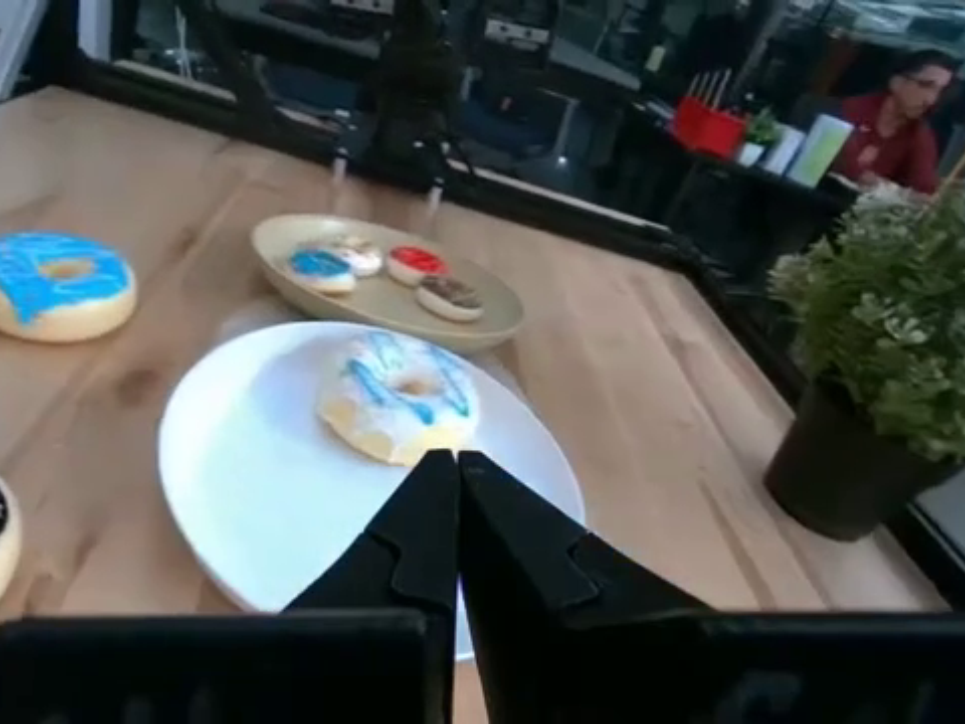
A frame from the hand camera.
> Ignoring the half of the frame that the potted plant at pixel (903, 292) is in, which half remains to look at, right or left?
Left.
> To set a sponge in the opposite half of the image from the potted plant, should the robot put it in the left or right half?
Left.
